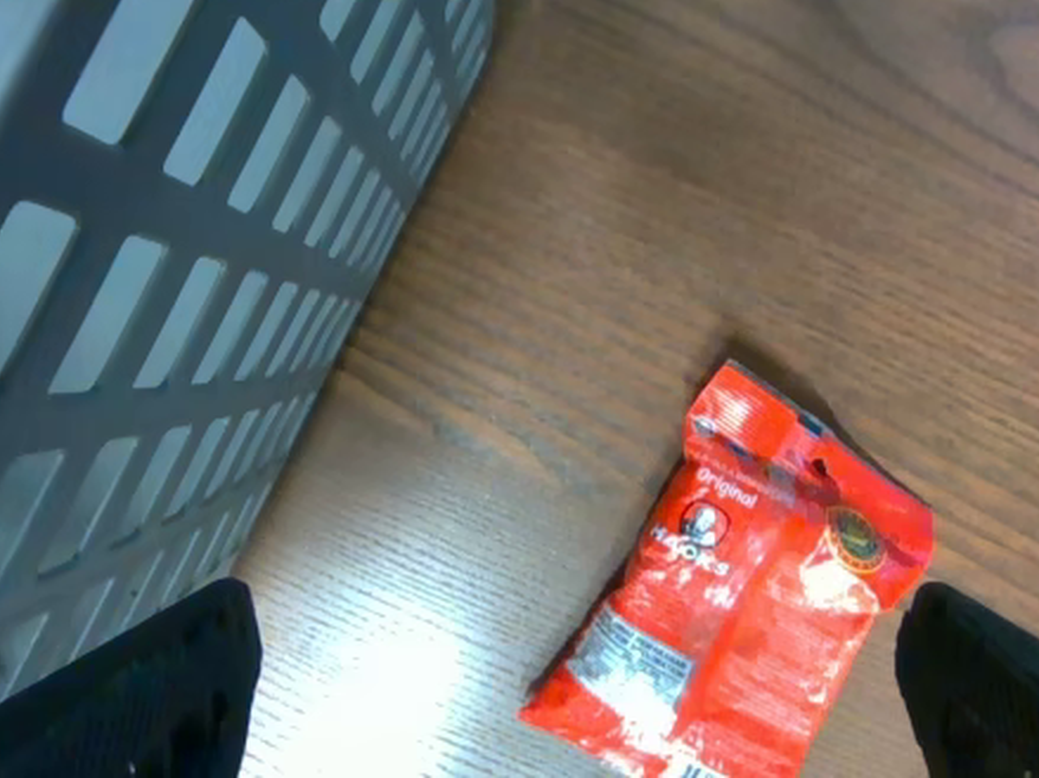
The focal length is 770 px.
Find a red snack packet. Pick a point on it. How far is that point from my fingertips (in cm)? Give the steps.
Where the fingertips would meet: at (565, 625), depth ~ 9.5 cm
Red snack packet: at (692, 694), depth ~ 28.7 cm
Forward = object depth - fingertip depth = 28.7 - 9.5 = 19.2 cm
Right of the fingertips ~ 4.5 cm
Down from the fingertips ~ 9.4 cm
Straight-line distance = sqrt(forward**2 + right**2 + down**2) = sqrt(19.2**2 + 4.5**2 + 9.4**2) = 21.8 cm
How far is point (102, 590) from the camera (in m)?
0.16
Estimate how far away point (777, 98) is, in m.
0.33
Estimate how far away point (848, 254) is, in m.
0.33
